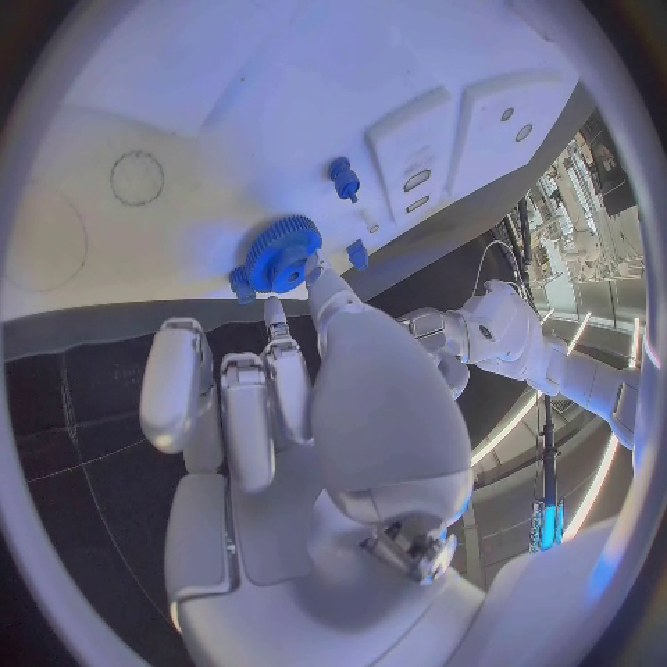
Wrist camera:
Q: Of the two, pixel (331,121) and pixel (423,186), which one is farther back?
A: Pixel (423,186)
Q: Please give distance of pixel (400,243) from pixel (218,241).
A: 250 millimeters
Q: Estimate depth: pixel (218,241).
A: 101 millimeters
